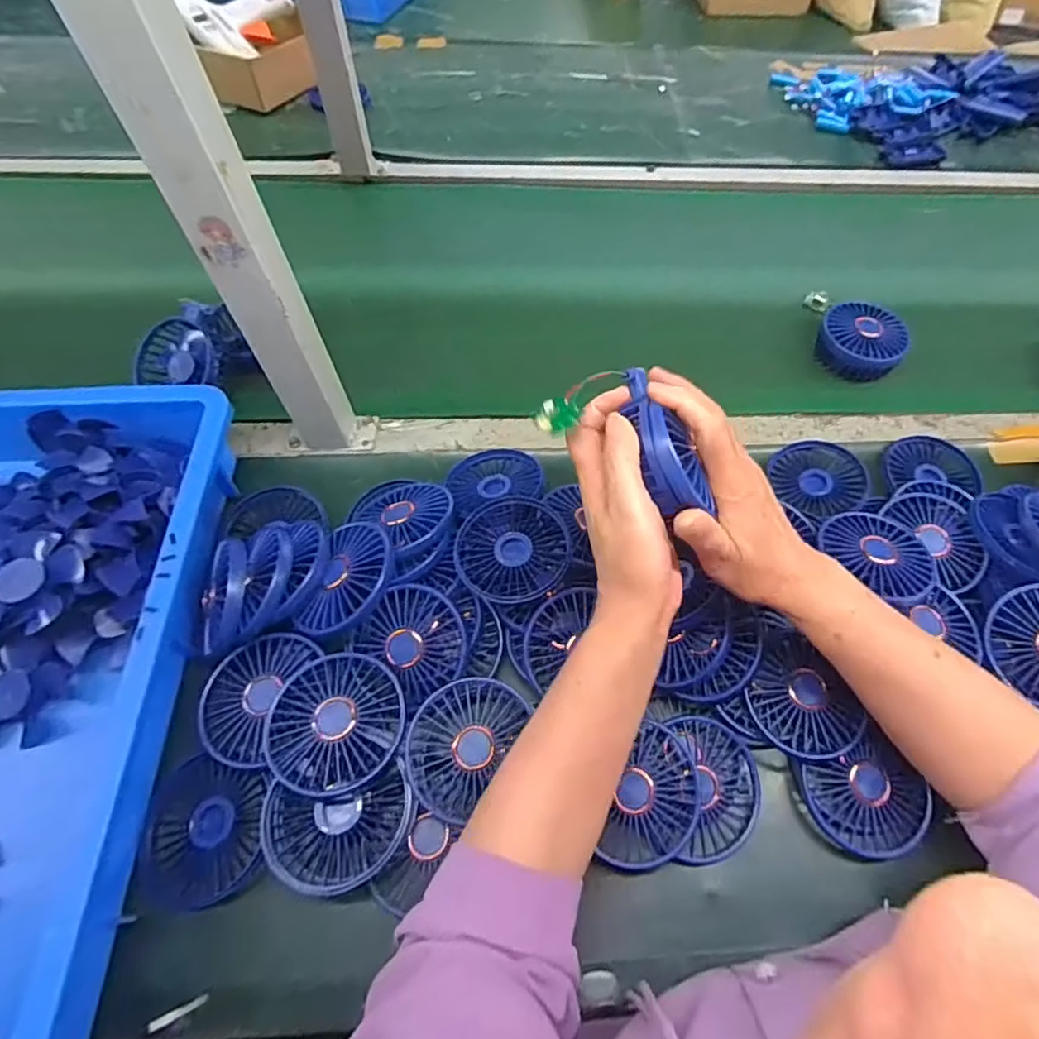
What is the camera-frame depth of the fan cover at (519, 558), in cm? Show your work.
Edges: (453, 552), (571, 552)
True size parallel to the image plane ≈ 9.3 cm
Size in the image = 571 - 453 = 118 px
Focal length ≈ 620 px
Distance from the camera = focal length × true size / size in the image = 620 × 9.3 / 118 = 48.9 cm
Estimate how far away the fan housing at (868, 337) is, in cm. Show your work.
Edges: (815, 342), (910, 342)
True size parallel to the image plane ≈ 10.2 cm
Size in the image = 910 - 815 = 95 px
Distance from the camera = focal length × true size / size in the image = 620 × 10.2 / 95 = 66.6 cm
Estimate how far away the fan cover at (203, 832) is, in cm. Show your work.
Edges: (202, 753), (202, 910)
True size parallel to the image plane ≈ 10.6 cm
Size in the image = 910 - 753 = 157 px
Distance from the camera = focal length × true size / size in the image = 620 × 10.6 / 157 = 41.9 cm
